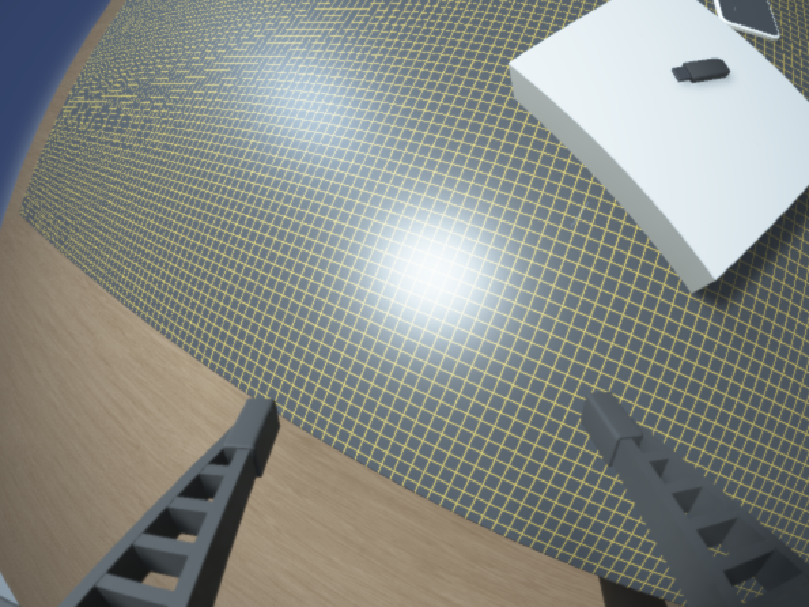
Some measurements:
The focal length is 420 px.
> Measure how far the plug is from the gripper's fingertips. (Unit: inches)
12.9
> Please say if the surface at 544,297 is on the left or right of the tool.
right
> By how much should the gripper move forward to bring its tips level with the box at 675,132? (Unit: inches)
6.8
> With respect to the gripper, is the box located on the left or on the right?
right
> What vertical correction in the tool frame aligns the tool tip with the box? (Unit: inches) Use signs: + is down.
-4.0
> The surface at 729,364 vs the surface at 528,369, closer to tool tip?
surface at 528,369
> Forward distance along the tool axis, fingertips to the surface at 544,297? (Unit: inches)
7.6
